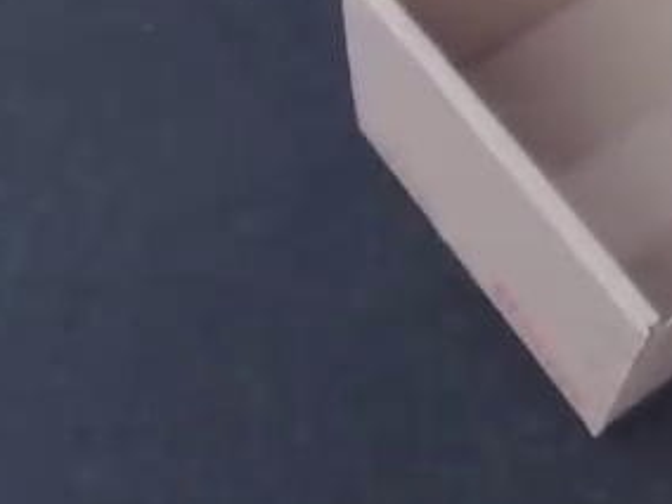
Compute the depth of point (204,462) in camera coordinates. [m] 0.382 m.
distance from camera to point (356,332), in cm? 39.5 cm.
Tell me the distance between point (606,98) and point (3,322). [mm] 207 mm.
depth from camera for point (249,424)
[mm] 386 mm.
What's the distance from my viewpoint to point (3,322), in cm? 40.1 cm.
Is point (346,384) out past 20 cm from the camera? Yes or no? Yes.
